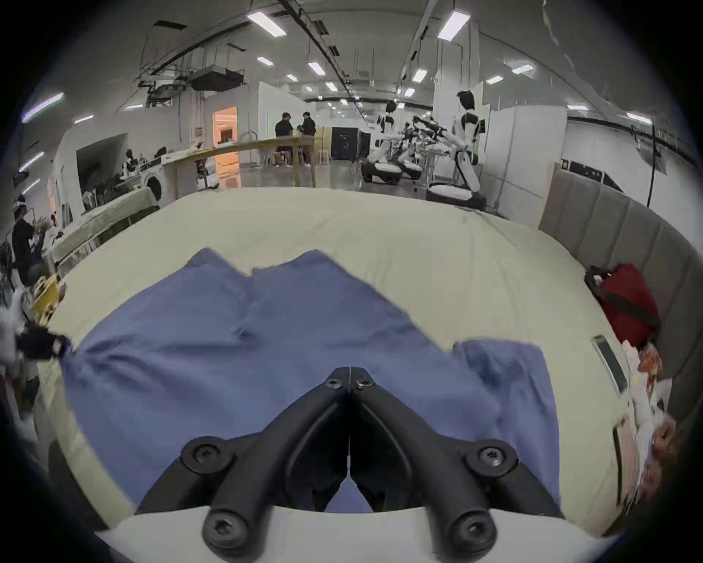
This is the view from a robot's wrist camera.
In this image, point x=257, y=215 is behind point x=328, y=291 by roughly 11.0 inches.
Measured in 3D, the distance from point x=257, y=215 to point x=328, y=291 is 16.9 inches.
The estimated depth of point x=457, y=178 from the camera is 145.1 inches.
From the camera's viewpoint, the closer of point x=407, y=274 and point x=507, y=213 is point x=407, y=274.
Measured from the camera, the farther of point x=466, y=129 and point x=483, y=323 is point x=466, y=129.
